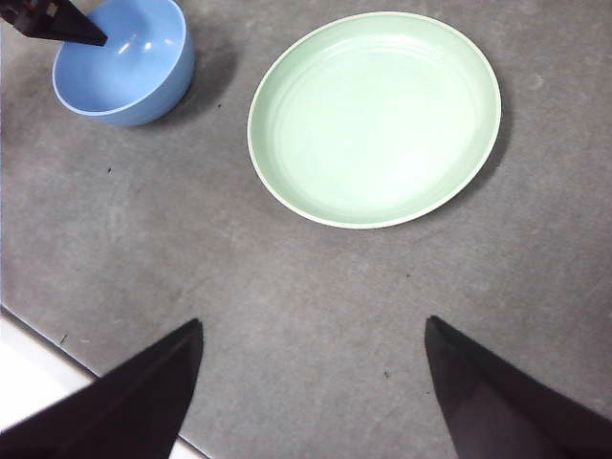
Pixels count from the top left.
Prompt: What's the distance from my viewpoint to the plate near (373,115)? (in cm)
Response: 36.9cm.

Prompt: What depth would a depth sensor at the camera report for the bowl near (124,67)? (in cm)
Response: 45.0cm.

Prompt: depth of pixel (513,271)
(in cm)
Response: 30.2cm.

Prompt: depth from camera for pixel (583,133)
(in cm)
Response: 32.7cm.

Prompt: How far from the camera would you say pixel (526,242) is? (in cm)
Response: 30.7cm.

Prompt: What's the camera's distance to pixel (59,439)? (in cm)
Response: 6.8cm.

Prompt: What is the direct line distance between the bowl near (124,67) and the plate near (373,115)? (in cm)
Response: 27.0cm.

